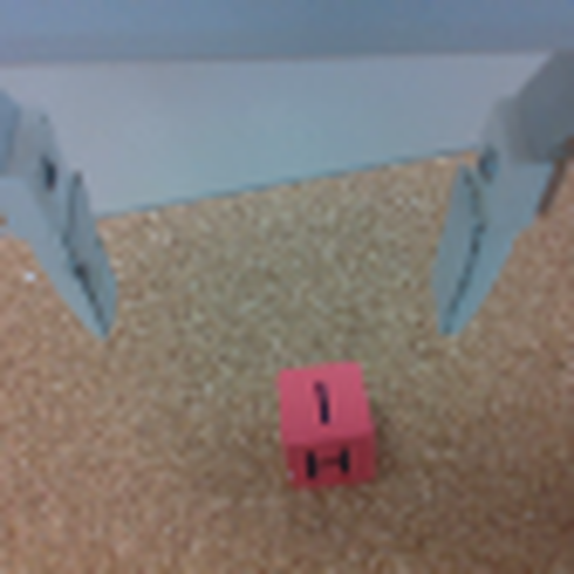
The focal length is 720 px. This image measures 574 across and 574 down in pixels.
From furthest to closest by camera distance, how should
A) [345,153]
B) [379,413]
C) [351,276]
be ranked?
[345,153] → [351,276] → [379,413]

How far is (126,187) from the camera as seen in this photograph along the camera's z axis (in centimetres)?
41.2

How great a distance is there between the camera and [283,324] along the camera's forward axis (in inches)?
13.87

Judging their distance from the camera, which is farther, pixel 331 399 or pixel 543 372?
pixel 543 372

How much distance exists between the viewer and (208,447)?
0.309 m

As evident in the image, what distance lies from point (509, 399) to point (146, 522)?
0.530ft

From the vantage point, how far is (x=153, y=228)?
40.3 cm

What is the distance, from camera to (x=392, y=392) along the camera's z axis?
1.055ft

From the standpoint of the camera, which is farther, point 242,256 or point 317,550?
point 242,256

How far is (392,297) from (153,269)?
5.00 inches

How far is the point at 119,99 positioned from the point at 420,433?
28.6 centimetres

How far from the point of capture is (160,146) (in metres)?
0.429

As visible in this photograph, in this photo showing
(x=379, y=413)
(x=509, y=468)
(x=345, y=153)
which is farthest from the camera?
(x=345, y=153)

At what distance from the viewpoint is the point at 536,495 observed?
0.286m

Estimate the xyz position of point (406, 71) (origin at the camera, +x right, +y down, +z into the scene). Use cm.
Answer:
(7.2, -13.8, 46.1)

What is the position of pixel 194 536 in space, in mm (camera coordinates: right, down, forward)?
(-39, 98, 284)

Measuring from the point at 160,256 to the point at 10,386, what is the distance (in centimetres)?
10.1

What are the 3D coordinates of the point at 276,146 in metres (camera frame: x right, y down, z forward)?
(-0.010, -0.084, 0.427)

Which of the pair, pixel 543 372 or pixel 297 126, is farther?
pixel 297 126

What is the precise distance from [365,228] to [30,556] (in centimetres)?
22.6

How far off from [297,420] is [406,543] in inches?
2.48

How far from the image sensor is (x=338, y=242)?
0.387 meters

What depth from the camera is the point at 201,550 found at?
0.918 feet
